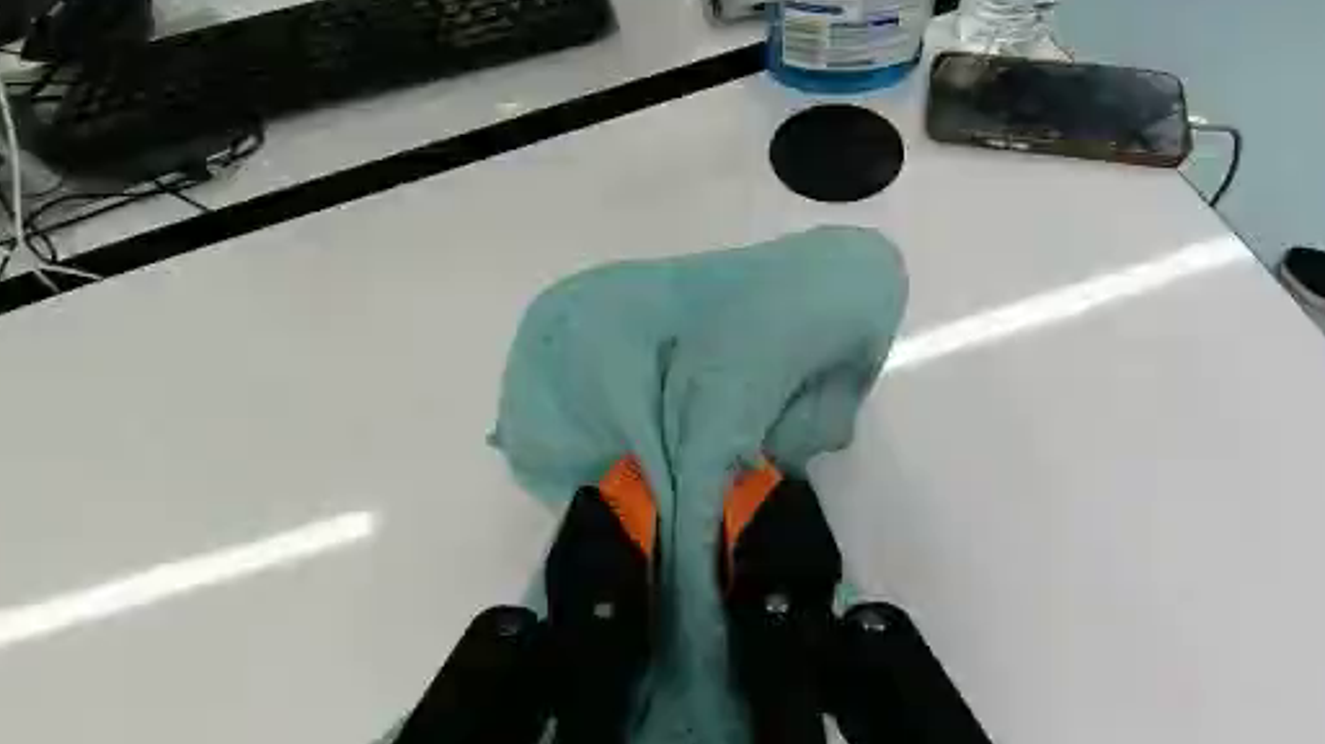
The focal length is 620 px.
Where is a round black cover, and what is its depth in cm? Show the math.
Pixel: (838, 153)
Edges: (770, 153), (902, 153)
Apparent size = 902 - 770 = 132 px
Actual size ≈ 8.9 cm
Depth = focal length * actual size / apparent size = 620 * 8.9 / 132 = 41.8 cm
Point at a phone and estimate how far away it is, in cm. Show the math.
Pixel: (1055, 109)
Edges: (925, 93), (1192, 122)
Apparent size = sqrt((1192 - 925)^2 + (122 - 93)^2) = 269 px
Actual size ≈ 16.9 cm
Depth = focal length * actual size / apparent size = 620 * 16.9 / 269 = 39.0 cm
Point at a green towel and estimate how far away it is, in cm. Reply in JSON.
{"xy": [711, 350], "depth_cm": 15.0}
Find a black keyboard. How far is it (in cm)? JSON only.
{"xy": [404, 32], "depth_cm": 47.9}
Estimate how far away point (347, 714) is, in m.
0.294
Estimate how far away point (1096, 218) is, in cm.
38.1
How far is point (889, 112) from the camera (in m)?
0.436
